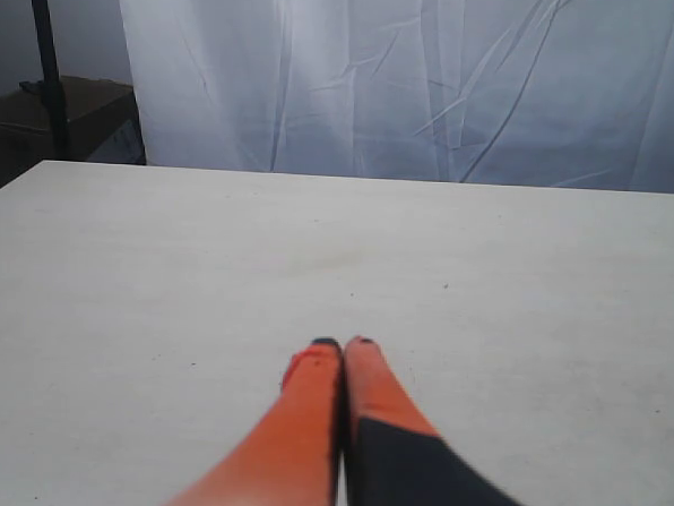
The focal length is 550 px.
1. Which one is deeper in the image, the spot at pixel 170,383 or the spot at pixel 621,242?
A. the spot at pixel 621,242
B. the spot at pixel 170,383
A.
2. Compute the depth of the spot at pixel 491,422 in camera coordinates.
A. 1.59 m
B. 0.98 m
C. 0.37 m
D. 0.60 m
C.
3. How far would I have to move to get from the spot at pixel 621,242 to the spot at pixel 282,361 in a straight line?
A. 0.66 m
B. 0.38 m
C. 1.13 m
B.
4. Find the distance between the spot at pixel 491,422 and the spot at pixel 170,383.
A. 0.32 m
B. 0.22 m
B.
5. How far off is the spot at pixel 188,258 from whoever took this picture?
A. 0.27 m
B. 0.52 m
B.
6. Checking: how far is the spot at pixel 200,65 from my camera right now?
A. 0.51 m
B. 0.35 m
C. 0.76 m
C.
